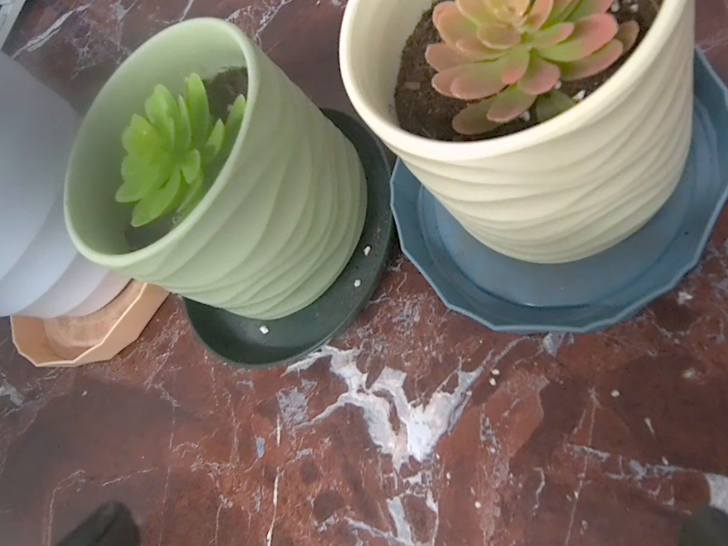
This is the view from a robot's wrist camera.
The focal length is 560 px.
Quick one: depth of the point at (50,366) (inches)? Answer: I'd say 13.7 inches.
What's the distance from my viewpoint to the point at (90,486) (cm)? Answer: I'd say 32.1 centimetres.
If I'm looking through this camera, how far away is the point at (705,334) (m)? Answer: I'd estimate 0.190 metres.
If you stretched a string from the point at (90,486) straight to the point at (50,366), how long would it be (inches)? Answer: approx 2.8 inches
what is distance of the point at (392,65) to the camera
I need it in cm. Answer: Its depth is about 19.6 centimetres.
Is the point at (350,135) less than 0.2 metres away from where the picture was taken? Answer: No.
